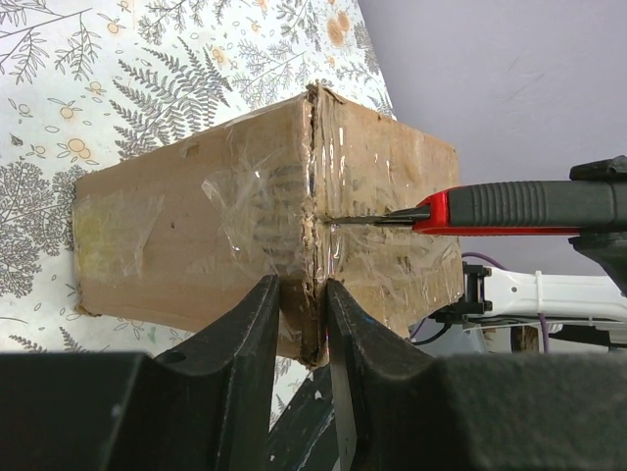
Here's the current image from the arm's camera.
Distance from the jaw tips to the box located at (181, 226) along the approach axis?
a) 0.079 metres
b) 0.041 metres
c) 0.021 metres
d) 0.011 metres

b)

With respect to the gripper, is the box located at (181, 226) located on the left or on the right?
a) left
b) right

a)

